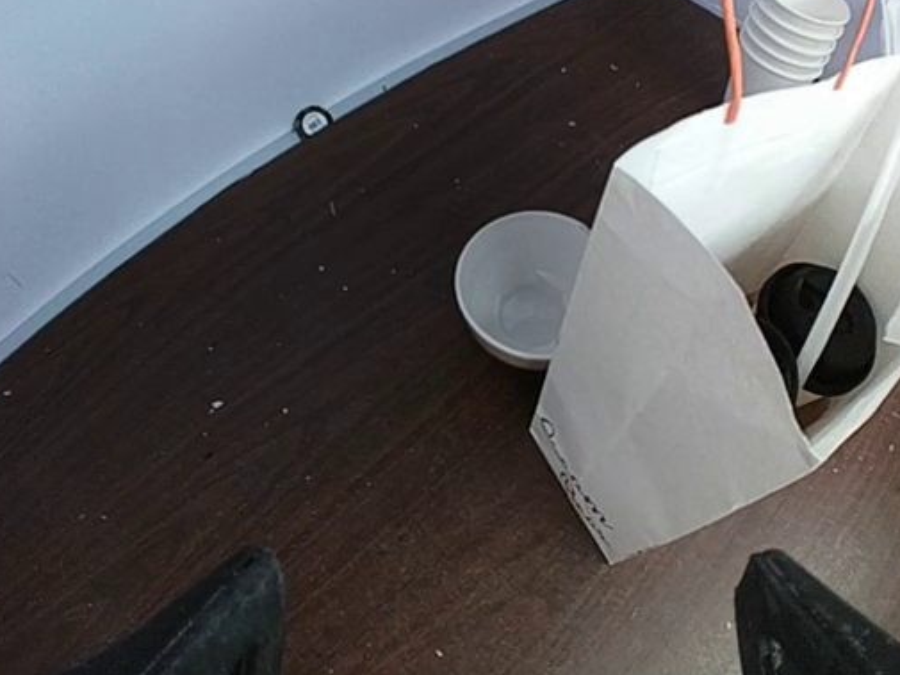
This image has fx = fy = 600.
Is the bag at pixel <665, 430> on the gripper's line, within 2 inches? Answer in JSON.
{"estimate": false}
how much to move the arm left or right and up or down so it lines up with the orange handle at pixel <733, 48>
Report lengths in inches. Answer in JSON. Count right and up as positive.
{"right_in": 3.1, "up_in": 3.2}
The black lid at pixel <793, 296>: left or right of the hand? Answer in JSON.
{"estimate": "right"}
Approach-axis distance from fingertips to the white bowl at pixel <515, 271>, please. Report lengths in inches. Answer in JSON.
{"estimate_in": 13.8}
After a 4.3 inches push forward along its pointing axis, is the end effector still shy of the orange handle at pixel <733, 48>? Answer in JSON.
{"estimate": true}
sideways offset the white bowl at pixel <515, 271> vs gripper
Report lengths in inches. Answer in JSON. Count right as positive.
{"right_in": 0.1}
